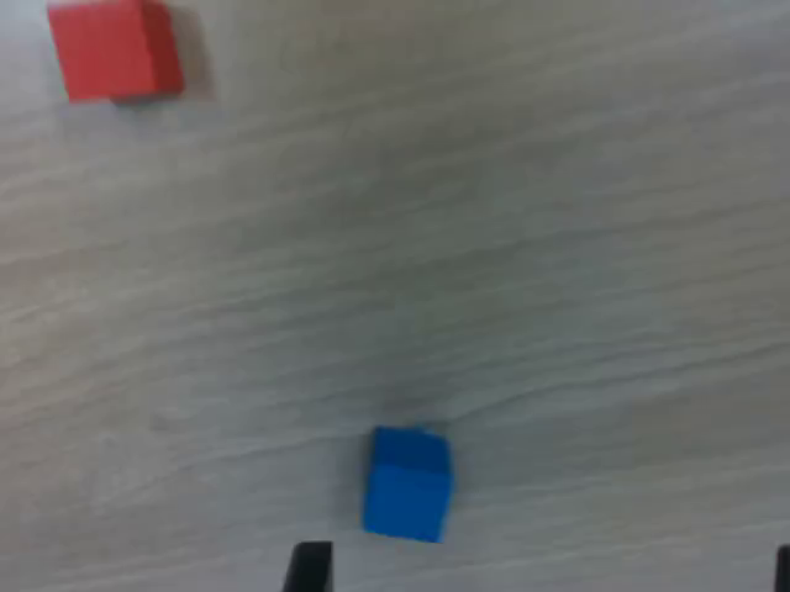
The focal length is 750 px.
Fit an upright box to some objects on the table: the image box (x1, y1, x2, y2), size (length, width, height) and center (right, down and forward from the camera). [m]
blue cube: [363, 427, 453, 543], [0.026, 0.024, 0.030], [0.004, 0.060, 0.249] m

